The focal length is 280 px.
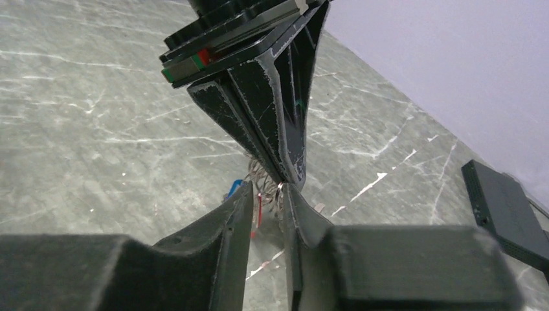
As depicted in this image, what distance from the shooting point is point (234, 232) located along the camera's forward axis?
0.308 ft

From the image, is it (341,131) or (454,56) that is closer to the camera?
(341,131)

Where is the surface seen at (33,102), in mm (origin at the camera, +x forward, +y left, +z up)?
(293, 259, 55)

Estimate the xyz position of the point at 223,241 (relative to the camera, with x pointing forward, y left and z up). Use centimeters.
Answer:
(7.9, 1.6, -2.5)

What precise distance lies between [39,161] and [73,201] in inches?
2.19

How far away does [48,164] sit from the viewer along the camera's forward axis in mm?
255

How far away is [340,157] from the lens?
0.409 metres

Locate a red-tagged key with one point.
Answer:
(259, 208)

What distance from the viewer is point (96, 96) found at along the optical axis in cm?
32.6

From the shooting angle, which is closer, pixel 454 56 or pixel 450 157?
pixel 450 157

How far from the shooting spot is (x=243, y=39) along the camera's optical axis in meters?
0.116

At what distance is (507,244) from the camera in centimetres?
38.1

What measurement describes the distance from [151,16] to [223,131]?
282 mm

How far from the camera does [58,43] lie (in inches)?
14.24

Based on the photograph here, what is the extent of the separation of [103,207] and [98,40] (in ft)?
0.885

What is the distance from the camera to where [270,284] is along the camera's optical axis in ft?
0.835

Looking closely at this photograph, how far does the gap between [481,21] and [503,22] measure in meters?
0.033

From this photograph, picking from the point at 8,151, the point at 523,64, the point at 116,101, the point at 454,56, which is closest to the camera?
the point at 8,151
